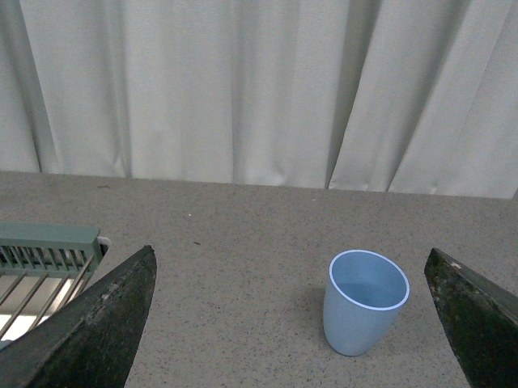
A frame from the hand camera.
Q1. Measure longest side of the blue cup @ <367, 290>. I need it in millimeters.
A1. It measures roughly 114 mm.

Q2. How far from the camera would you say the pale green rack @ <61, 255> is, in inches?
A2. The camera is 18.6 in from the pale green rack @ <61, 255>.

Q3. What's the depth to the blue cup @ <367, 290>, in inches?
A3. About 14.7 in from the camera.

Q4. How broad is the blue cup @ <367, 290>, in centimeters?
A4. 7.4 cm wide.

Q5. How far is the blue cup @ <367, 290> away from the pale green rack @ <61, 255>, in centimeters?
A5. Approximately 42.9 cm.

